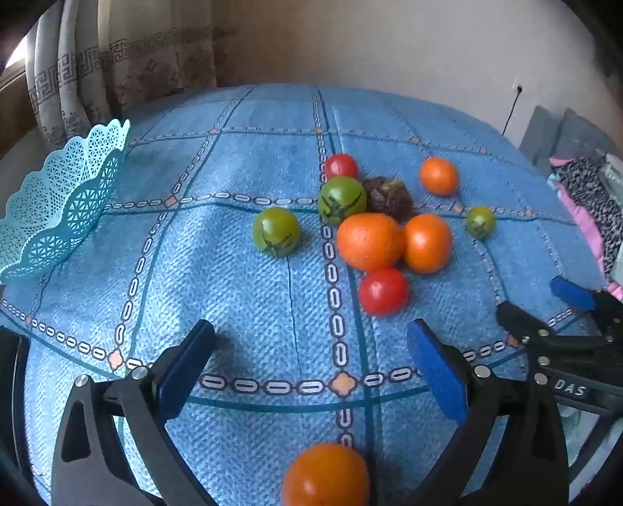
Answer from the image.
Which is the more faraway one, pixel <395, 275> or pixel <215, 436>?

pixel <395, 275>

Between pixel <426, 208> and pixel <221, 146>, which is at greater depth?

pixel <221, 146>

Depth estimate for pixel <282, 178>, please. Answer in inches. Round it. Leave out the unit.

6

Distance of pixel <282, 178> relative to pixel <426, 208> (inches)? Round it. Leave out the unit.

4

